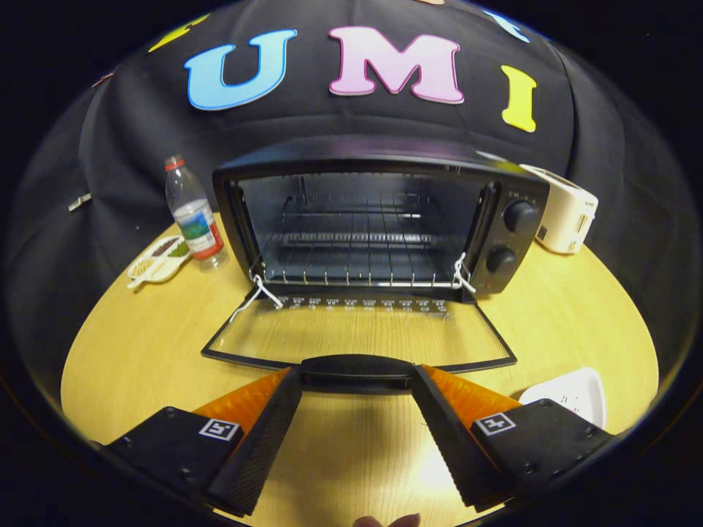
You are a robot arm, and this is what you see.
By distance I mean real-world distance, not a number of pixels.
From point 422,313 to point 231,220 it is 267 millimeters.
For point 392,422 versus point 231,220, the deeper object is point 231,220.
Of point 182,145 and point 384,341, the lower depth value goes to point 384,341.
The direct distance between point 384,341 and point 531,140 works out to 807 millimeters.
In camera coordinates, point 422,313 has a depth of 294 millimeters.
Point 531,140 lies at roughly 478 millimeters from the camera.
The direct distance between point 392,422 and point 182,145 works out to 831 millimeters.
